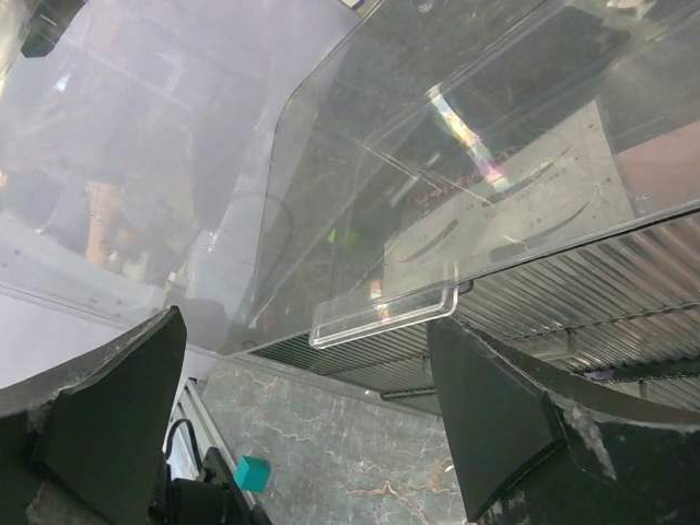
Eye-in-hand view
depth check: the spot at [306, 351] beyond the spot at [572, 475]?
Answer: yep
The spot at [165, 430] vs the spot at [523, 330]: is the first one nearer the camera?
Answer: yep
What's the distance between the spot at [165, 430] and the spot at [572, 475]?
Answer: 3.9 inches
